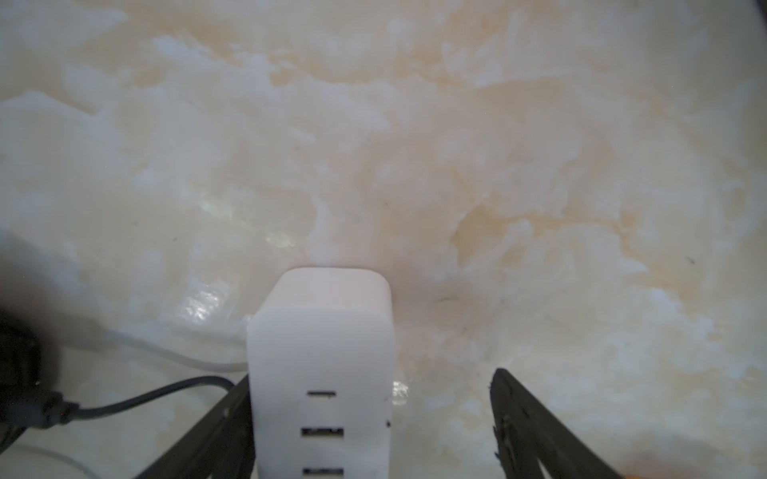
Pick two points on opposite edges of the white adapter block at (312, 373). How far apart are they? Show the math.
Physical size ≈ 3.8 cm
Opposite edges: (248, 373), (393, 373)
Apparent size = 393 - 248 = 145 px
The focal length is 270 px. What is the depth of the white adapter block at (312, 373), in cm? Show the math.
Depth = focal length * physical size / apparent size = 270 * 3.8 / 145 = 7.1 cm
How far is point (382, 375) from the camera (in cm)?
7.0
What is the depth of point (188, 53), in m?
0.077
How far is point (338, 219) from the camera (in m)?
0.089
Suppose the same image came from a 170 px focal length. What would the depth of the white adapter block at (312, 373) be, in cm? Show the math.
Depth = focal length * physical size / apparent size = 170 * 3.8 / 145 = 4.5 cm
